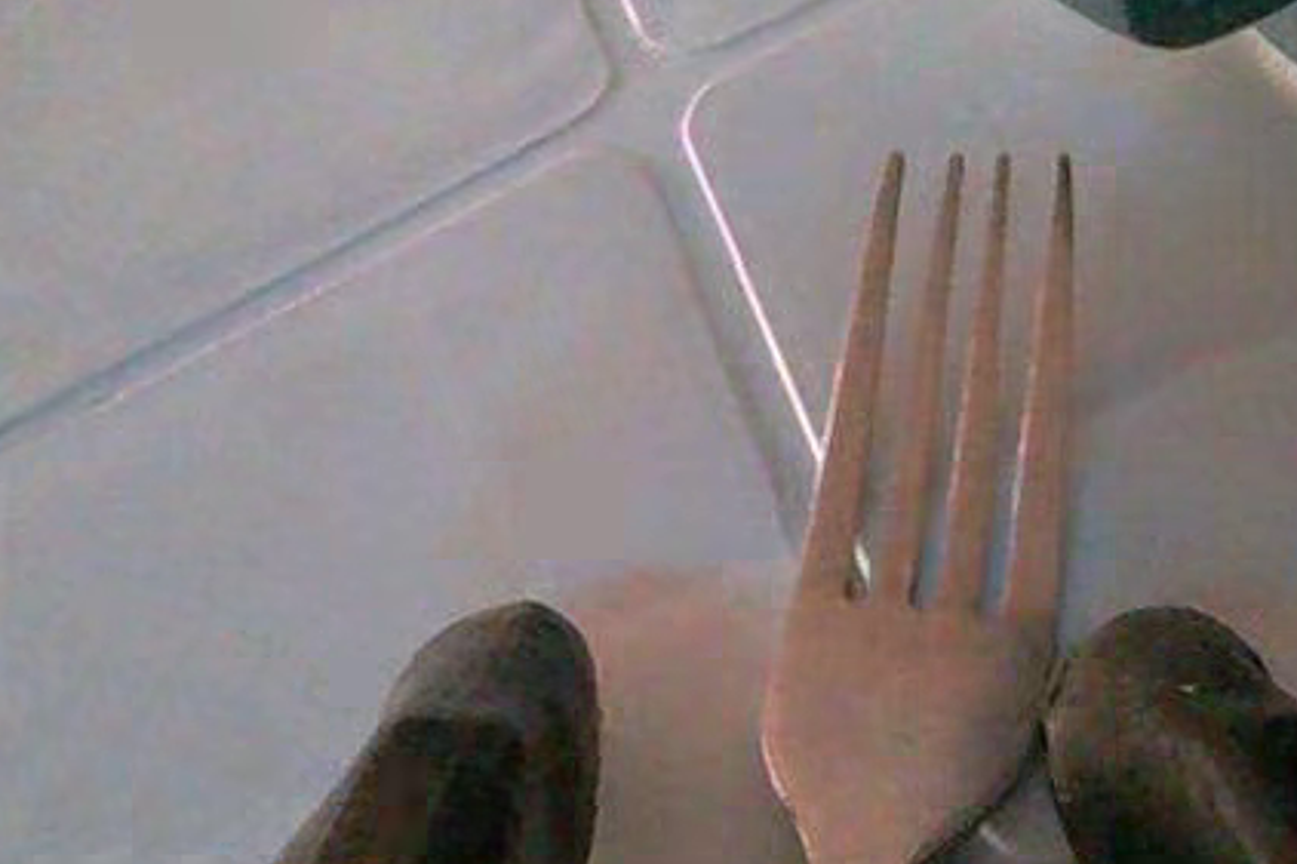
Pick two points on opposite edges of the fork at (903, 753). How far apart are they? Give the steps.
Real span ≈ 2.1 cm
Endpoints: (764, 723), (1016, 778)
Span in pixels = √((1016 − 764)² + (778 − 723)²) = 258 px
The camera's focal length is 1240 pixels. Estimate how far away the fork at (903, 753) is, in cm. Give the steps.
Distance from the camera = focal length × real span / span in pixels = 1240 × 2.1 / 258 = 10.1 cm
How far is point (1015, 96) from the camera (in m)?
0.132
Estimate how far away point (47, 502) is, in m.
0.138
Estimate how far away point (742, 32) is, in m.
0.147
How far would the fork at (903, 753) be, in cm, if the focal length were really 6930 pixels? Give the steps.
Distance from the camera = focal length × real span / span in pixels = 6930 × 2.1 / 258 = 56.4 cm
